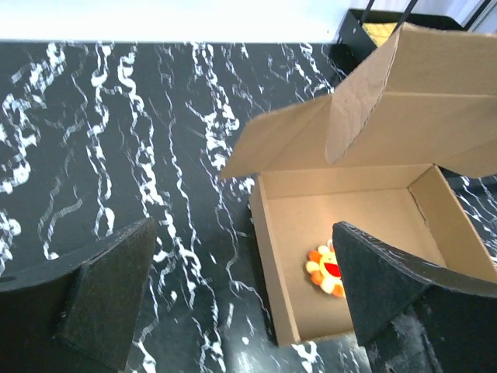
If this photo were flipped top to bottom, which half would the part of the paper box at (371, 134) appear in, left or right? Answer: right
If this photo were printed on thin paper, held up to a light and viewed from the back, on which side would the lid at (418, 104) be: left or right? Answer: left
